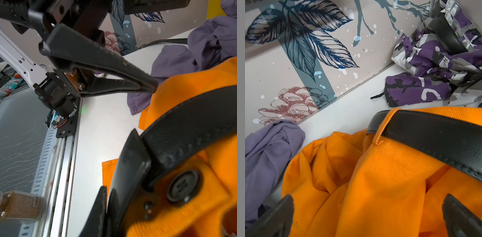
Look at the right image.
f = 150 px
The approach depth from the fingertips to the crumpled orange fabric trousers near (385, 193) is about 3.5 centimeters.
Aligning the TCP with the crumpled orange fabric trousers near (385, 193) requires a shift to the right.
